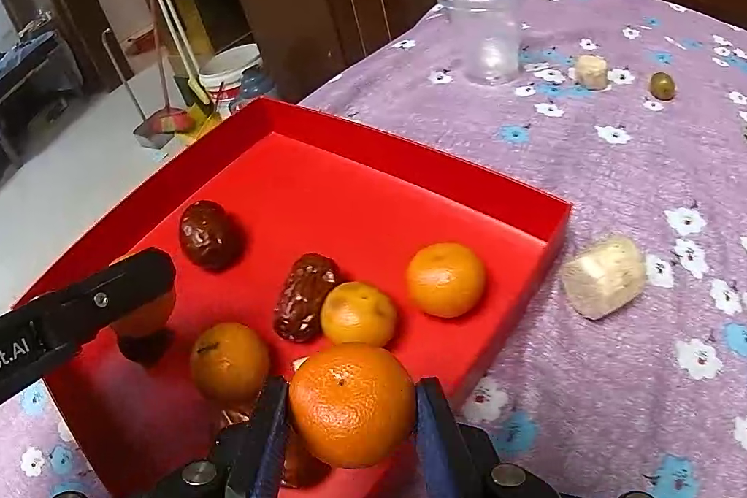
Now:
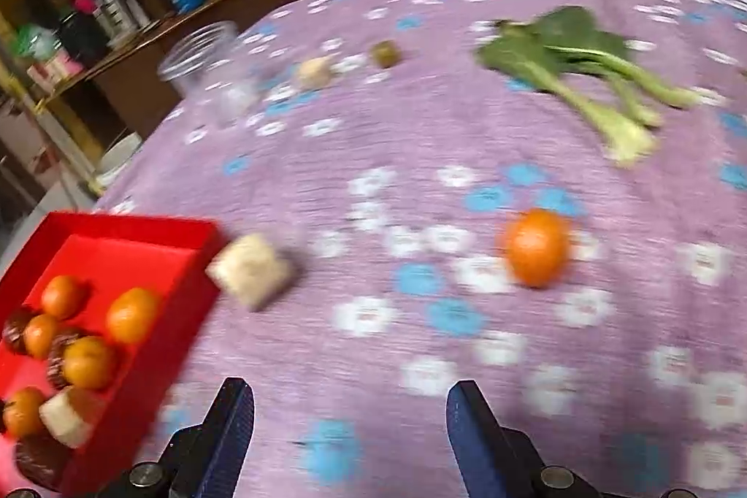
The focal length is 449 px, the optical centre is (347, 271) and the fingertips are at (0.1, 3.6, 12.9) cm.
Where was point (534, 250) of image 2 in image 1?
out of view
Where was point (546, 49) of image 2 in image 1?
out of view
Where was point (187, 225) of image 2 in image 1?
[534, 194]
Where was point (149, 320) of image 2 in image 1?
[472, 291]
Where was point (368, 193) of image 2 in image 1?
[683, 231]
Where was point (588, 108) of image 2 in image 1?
out of view
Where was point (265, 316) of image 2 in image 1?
[602, 329]
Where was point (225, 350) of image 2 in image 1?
[559, 355]
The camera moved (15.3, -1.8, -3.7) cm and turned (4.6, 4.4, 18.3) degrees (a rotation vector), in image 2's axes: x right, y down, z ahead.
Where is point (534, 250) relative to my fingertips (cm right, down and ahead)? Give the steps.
In image 1: out of view, so can't triangulate
Depth by eye: about 16.3 cm
Right of the camera: about 7.2 cm
Down from the camera: about -0.8 cm
From the fingertips = (right, down, depth) - fingertips = (7.2, -0.8, 16.3) - (0.1, 3.6, 12.9) = (7.1, -4.4, 3.4) cm
If I closed now, would that point be between the fingertips? no
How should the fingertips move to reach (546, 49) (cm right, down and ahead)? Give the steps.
In image 1: out of view, so can't triangulate
Depth by eye: about 25.8 cm
Right of the camera: about 13.6 cm
Down from the camera: about -15.2 cm
From the fingertips = (right, down, depth) - fingertips = (13.6, -15.2, 25.8) - (0.1, 3.6, 12.9) = (13.5, -18.8, 12.9) cm
If I closed now, would that point be between the fingertips? no
